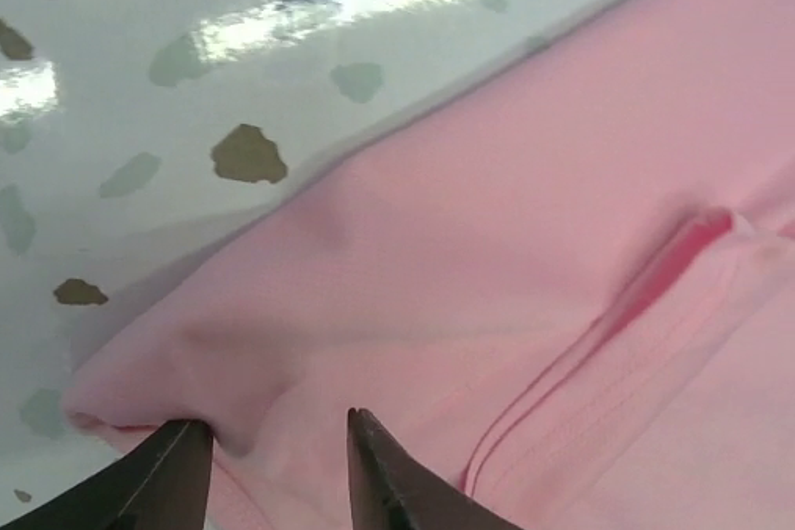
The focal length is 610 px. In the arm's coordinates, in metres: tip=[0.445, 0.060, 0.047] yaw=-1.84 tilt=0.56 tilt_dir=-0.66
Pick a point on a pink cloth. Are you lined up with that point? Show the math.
Pink cloth: pixel (518, 279)
Spot straight below the gripper: (259, 374)
Offset right in the image ≈ 0.080 m
Offset up in the image ≈ 0.022 m
Image right, in the arm's axes = (cos(yaw), sin(yaw)) = (cos(-1.84), sin(-1.84)) = (-0.266, -0.964)
Image up, in the arm's axes = (-sin(yaw), cos(yaw)) = (0.964, -0.266)
Move = offset right × image right + offset up × image up = 0.080 × (-0.266, -0.964) + 0.022 × (0.964, -0.266) = (0.000, -0.083) m
Goal = tip + move = (0.445, 0.060) + (0.000, -0.083) = (0.445, -0.023) m
Distance to move = √(0.000² + (-0.083)²) = 0.083 m
Lined up (within 0.02 m)? 0.083 ≥ 0.02, so no
